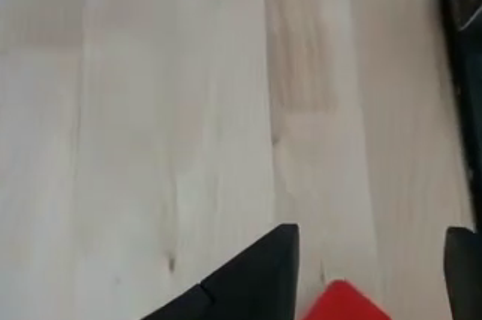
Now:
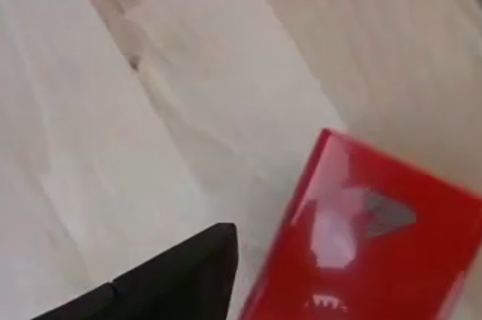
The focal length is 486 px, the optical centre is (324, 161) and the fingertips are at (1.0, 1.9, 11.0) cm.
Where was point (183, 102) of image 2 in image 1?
[291, 178]
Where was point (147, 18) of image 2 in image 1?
[295, 123]
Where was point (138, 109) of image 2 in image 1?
[263, 168]
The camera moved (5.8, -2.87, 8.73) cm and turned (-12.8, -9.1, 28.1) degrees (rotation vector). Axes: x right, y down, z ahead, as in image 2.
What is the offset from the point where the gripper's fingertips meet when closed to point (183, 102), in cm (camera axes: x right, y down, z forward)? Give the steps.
In image 1: (291, 178)
Lens distortion: small
Without the rotation = (291, 178) rotated by (12.8, 9.1, -28.1) degrees = (351, 67)
Shift in x = 351 - 183 = 168 px
Pixels from centre = 351 - 324 = 27 px
Depth = (focal length · move right - pixels from centre · move ahead) / shift = (486 · 5.8 - 27 · 8.73) / 168 = (2818.8 - 235.71) / 168 = 2583.09 / 168 = 15.4 cm
Right of the camera = (x - centre x) · depth / focal length = (183 - 324) · 15.4 / 486 = -4.5 cm
Down from the camera = (y - centre y) · depth / focal length = (102 - 161) · 15.4 / 486 = -1.9 cm
Offset = (right, down, depth) - fingertips = (-4.5, -1.9, 15.4) - (1.0, 1.9, 11.0) = (-5.5, -3.8, 4.4) cm
Would the fingertips close on that exact spot? no
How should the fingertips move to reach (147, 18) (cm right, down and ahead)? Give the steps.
In image 1: (295, 123)
Lens distortion: small
Without the rotation = (295, 123) rotated by (12.8, 9.1, -28.1) degrees = (328, 14)
Shift in x = 328 - 147 = 181 px
Pixels from centre = 328 - 324 = 4 px
Depth = (focal length · move right - pixels from centre · move ahead) / shift = (486 · 5.8 - 4 · 8.73) / 181 = (2818.8 - 34.92) / 181 = 2783.88 / 181 = 15.4 cm
Right of the camera = (x - centre x) · depth / focal length = (147 - 324) · 15.4 / 486 = -5.6 cm
Down from the camera = (y - centre y) · depth / focal length = (18 - 161) · 15.4 / 486 = -4.5 cm
Offset = (right, down, depth) - fingertips = (-5.6, -4.5, 15.4) - (1.0, 1.9, 11.0) = (-6.6, -6.4, 4.4) cm
Would the fingertips close on that exact spot? no
